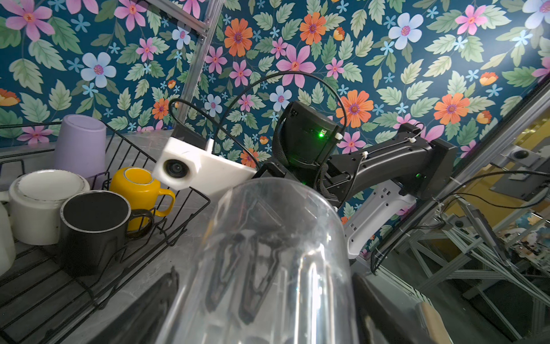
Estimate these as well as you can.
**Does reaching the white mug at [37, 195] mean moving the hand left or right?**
Left

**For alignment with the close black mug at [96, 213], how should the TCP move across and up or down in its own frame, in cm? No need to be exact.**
24 cm left / 8 cm down

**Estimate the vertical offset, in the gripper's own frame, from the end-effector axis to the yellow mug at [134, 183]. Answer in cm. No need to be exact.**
8 cm down

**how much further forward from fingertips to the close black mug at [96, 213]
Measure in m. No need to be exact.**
0.17 m

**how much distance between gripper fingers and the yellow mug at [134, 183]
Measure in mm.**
344 mm

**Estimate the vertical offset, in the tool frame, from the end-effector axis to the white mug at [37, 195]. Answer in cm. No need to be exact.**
6 cm down

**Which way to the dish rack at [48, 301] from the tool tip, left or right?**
Left

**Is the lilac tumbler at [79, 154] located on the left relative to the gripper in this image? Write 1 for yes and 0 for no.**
1

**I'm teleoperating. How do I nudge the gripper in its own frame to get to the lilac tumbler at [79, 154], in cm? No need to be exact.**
34 cm left / 4 cm down / 28 cm forward

